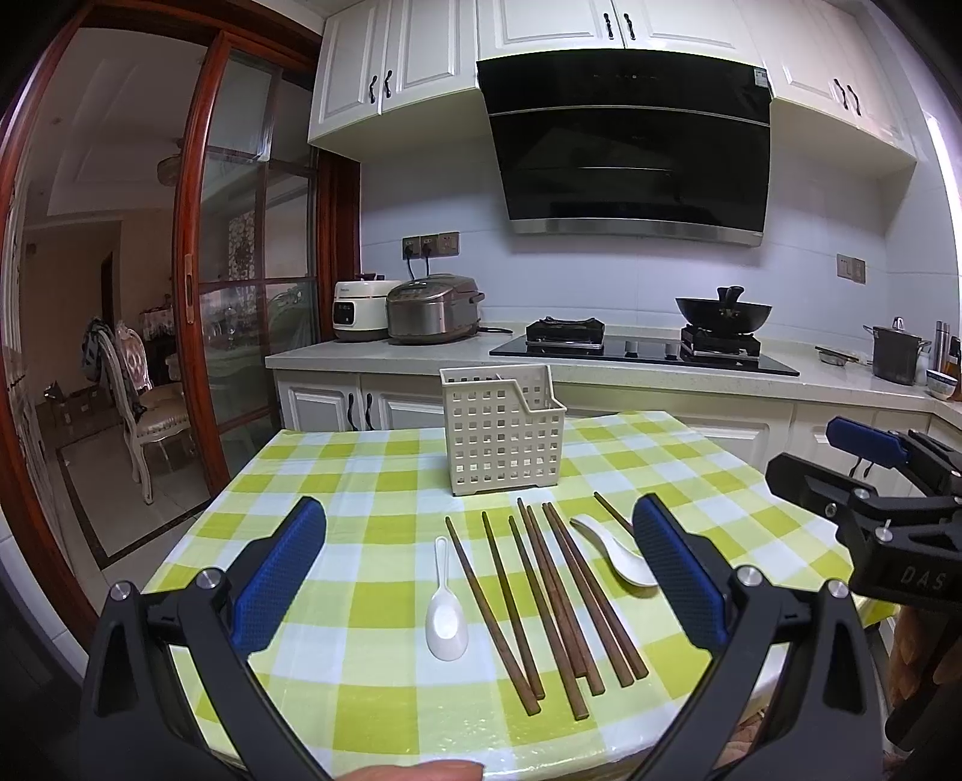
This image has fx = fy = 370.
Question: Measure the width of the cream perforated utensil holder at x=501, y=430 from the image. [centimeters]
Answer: 14.6 centimeters

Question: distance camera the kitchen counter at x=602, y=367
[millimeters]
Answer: 747 millimeters

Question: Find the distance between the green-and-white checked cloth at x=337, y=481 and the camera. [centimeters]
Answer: 49.1 centimeters

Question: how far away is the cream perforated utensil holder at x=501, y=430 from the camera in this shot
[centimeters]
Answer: 43.9 centimeters

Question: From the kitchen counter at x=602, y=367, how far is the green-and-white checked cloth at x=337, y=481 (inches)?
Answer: 21.8 inches

